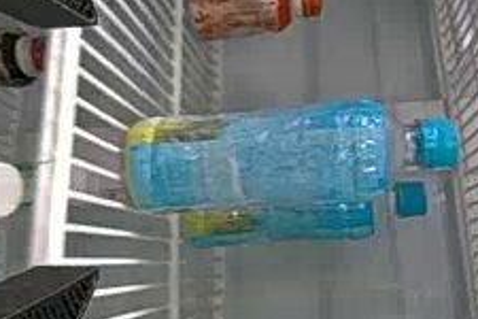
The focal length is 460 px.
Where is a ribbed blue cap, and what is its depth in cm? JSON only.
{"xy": [438, 132], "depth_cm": 28.0}
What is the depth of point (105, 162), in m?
0.288
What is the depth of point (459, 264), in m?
0.517
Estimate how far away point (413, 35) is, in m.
0.589
